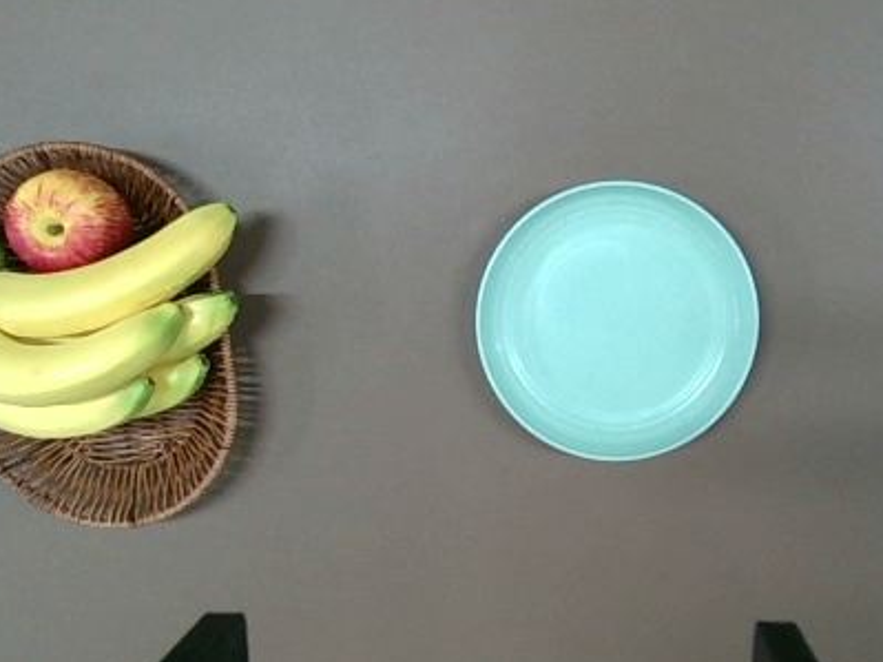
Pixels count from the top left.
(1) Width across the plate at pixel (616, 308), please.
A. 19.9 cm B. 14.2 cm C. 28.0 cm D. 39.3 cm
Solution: A.
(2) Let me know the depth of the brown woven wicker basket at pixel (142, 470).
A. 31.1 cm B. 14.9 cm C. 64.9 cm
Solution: C.
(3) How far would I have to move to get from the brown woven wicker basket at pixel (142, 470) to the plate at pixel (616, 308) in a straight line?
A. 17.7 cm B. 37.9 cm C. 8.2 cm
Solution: B.
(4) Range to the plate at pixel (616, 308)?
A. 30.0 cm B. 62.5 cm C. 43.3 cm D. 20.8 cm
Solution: B.
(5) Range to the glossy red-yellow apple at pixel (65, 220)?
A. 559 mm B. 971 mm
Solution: A.
